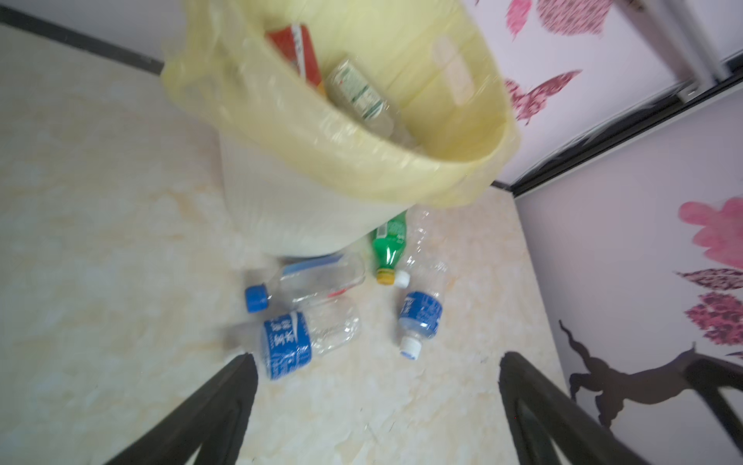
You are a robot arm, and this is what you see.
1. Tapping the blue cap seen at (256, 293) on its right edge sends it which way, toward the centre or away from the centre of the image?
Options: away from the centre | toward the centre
away from the centre
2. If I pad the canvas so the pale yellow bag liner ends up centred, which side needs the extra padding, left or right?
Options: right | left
left
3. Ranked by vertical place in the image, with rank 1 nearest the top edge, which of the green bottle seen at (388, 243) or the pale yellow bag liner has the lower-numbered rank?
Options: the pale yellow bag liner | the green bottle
the pale yellow bag liner
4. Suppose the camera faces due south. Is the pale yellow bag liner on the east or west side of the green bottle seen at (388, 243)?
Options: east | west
east
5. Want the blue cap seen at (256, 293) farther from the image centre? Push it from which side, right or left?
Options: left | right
right
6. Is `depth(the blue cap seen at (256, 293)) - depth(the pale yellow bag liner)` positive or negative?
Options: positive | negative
positive
